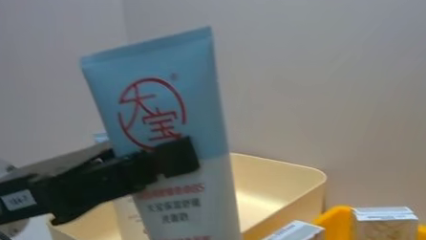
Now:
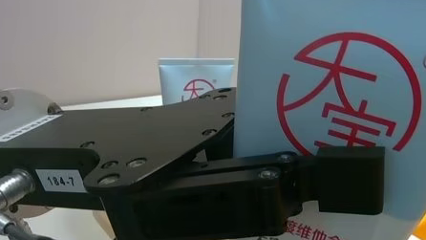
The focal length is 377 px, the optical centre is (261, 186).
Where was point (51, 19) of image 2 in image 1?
[5, 122]
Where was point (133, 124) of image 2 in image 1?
[60, 160]
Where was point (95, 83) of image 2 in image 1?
hidden
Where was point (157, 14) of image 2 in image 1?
hidden
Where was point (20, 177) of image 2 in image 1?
out of view
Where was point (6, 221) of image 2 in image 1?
out of view
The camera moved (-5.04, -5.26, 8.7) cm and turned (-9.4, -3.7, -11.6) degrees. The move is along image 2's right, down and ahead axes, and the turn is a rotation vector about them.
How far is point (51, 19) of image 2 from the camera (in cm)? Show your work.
In image 1: (5, 122)
Lens distortion: small
Corrected for the turn = (5, 122) rotated by (9.4, 3.7, 11.6) degrees = (51, 11)
Disparity in y = 11 - 19 = -8 px, too small to triangulate
Estimated depth ~ 60.3 cm
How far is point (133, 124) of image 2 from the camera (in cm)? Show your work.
In image 1: (60, 160)
Lens distortion: small
Corrected for the turn = (60, 160) rotated by (9.4, 3.7, 11.6) degrees = (100, 61)
Disparity in y = 61 - 124 = -63 px
Pixels from centre = 61 - 186 = -125 px
Depth = (focal length * move down - pixels from centre * move ahead) / disparity = (377 * (-5.26) - (-125) * 8.7) / (-63) = (-1983.02 - (-1087.5)) / (-63) = -895.52 / (-63) = 14.2 cm
